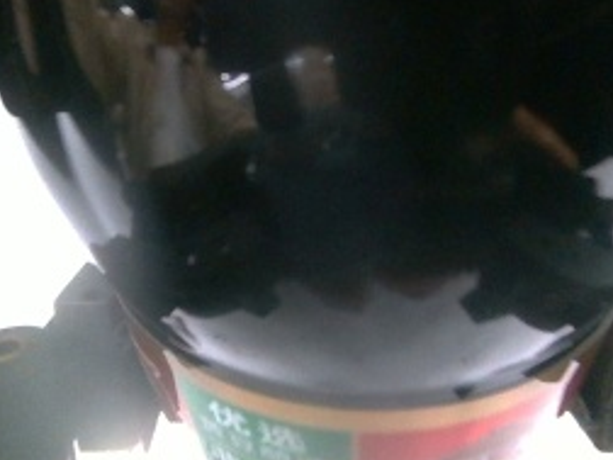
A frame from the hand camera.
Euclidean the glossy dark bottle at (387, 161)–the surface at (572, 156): 1.5 cm
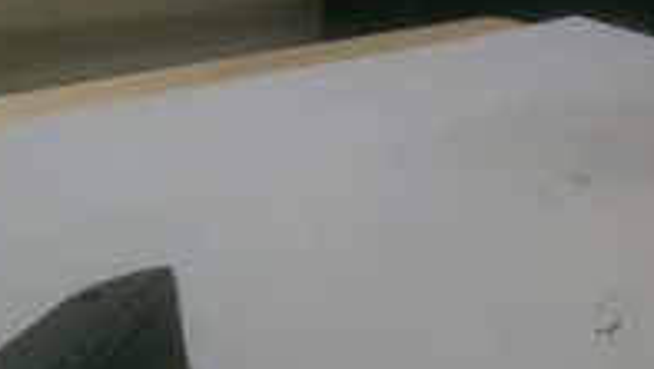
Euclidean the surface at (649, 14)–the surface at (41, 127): 83.0 cm
